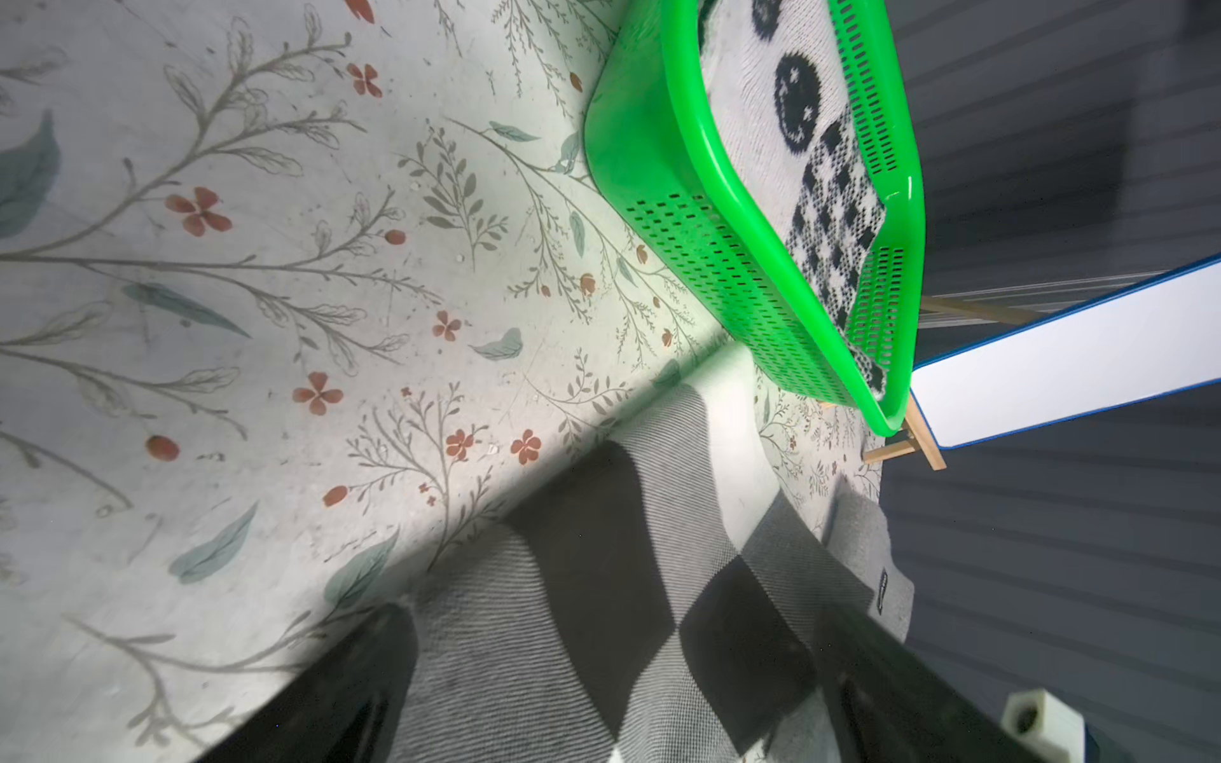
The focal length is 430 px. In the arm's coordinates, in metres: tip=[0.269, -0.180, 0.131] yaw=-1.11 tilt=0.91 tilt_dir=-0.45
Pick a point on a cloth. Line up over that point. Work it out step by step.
Cloth: pixel (769, 56)
Going straight down, the gripper lands at: (408, 519)
Offset right in the image ≈ 0.201 m
Offset up in the image ≈ 0.256 m
Image right, in the arm's axes = (cos(yaw), sin(yaw)) = (cos(-1.11), sin(-1.11)) = (0.445, -0.896)
Image up, in the arm's axes = (-sin(yaw), cos(yaw)) = (0.896, 0.445)
Move = offset right · image right + offset up · image up = 0.201 · (0.445, -0.896) + 0.256 · (0.896, 0.445) = (0.319, -0.066) m
Goal = tip + move = (0.269, -0.180) + (0.319, -0.066) = (0.588, -0.246) m
Distance to move = √(0.319² + (-0.066)²) = 0.326 m
Lined up before the move (within 0.02 m)? 0.326 ≥ 0.02, so no
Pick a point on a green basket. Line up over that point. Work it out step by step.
Green basket: pixel (663, 173)
Going straight down, the gripper lands at: (408, 519)
Offset right in the image ≈ 0.091 m
Offset up in the image ≈ 0.146 m
Image right, in the arm's axes = (cos(yaw), sin(yaw)) = (cos(-1.11), sin(-1.11)) = (0.445, -0.896)
Image up, in the arm's axes = (-sin(yaw), cos(yaw)) = (0.896, 0.445)
Move = offset right · image right + offset up · image up = 0.091 · (0.445, -0.896) + 0.146 · (0.896, 0.445) = (0.171, -0.017) m
Goal = tip + move = (0.269, -0.180) + (0.171, -0.017) = (0.440, -0.197) m
Distance to move = √(0.171² + (-0.017)²) = 0.172 m
Lined up before the move (within 0.02 m)? 0.172 ≥ 0.02, so no
